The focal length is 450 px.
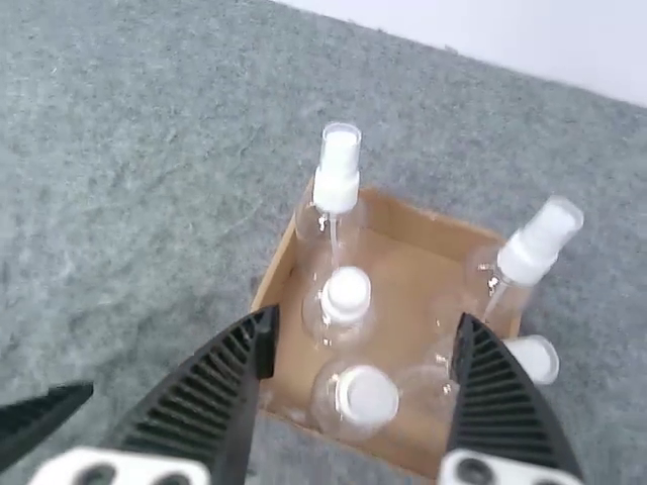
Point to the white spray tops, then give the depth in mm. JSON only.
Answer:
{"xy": [338, 180], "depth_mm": 270}

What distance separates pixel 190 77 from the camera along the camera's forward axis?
0.474 metres

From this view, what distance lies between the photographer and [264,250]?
390 mm

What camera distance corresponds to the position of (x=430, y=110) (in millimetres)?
486

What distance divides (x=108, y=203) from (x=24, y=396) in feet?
0.544

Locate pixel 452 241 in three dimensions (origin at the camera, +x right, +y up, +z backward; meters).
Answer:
(0.100, 0.001, -0.381)

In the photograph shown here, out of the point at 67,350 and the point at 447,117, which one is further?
the point at 447,117

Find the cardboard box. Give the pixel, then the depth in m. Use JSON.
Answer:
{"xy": [274, 284], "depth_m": 0.345}

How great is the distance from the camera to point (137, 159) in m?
0.427

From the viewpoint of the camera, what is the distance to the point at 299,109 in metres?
0.467

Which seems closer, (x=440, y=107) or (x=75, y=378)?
(x=75, y=378)

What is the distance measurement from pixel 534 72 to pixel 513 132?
0.122m

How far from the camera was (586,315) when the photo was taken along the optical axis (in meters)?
0.382

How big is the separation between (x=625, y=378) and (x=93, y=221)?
455 mm

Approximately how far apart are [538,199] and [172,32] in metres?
0.423

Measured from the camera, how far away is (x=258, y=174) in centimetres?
42.5

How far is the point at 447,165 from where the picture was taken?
460mm

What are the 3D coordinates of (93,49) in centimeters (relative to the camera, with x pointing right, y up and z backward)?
(-25.4, 20.7, -48.6)
